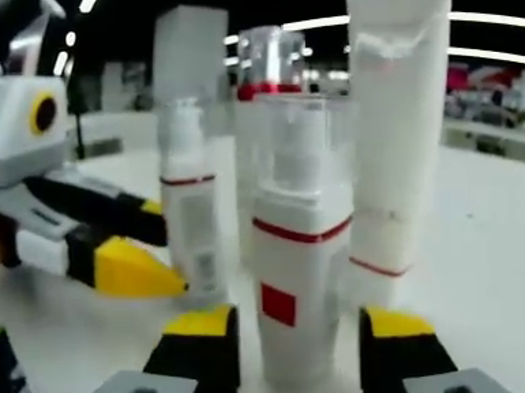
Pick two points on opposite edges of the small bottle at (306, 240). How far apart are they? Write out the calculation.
Physical size ~ 3.0 cm
Opposite edges: (254, 240), (347, 240)
Apparent size = 347 - 254 = 93 px
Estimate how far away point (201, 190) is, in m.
0.137
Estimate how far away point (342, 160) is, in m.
0.087
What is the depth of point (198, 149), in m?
0.135
